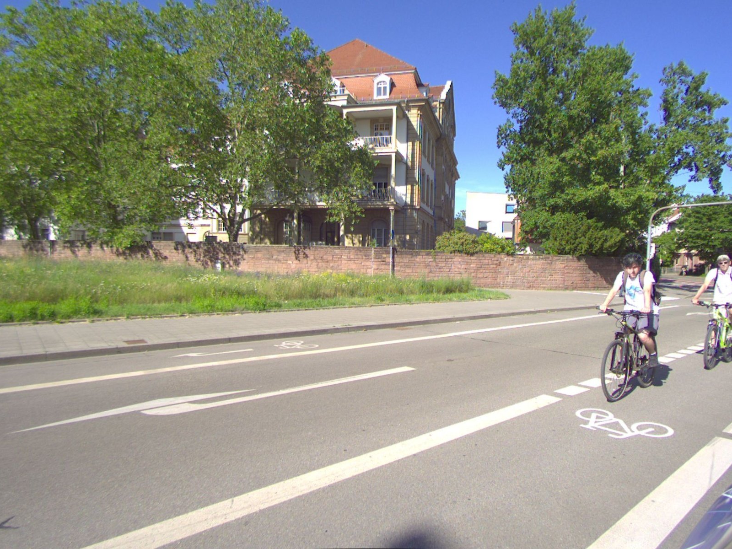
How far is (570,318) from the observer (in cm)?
1446

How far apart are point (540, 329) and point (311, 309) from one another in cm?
643

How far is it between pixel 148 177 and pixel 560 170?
26.8m

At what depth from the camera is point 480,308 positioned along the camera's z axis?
52.0 ft

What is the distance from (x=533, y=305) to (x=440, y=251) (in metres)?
11.2

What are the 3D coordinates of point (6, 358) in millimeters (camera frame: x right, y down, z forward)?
(-5428, 1228, 6952)

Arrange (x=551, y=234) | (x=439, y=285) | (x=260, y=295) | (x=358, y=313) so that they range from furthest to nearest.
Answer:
(x=551, y=234) → (x=439, y=285) → (x=260, y=295) → (x=358, y=313)

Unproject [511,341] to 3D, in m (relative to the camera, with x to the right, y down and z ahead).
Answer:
(3.14, 1.38, 9.74)

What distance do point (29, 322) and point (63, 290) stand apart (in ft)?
7.92

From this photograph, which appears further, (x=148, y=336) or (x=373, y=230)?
(x=373, y=230)

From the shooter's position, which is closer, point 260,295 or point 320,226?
point 260,295

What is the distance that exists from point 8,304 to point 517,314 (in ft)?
45.6

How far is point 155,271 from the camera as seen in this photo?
1835cm

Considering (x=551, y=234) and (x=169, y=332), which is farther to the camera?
(x=551, y=234)

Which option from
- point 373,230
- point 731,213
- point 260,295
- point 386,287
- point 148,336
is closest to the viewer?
point 148,336

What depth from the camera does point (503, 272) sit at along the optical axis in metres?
28.9

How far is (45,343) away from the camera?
7826mm

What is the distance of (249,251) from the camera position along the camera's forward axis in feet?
101

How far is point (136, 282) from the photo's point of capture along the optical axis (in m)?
13.6

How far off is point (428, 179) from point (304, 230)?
14569 millimetres

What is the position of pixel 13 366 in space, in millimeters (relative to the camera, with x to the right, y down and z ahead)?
(-5202, 1309, 6800)

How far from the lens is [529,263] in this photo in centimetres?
2930

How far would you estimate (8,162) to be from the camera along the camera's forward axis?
105 ft
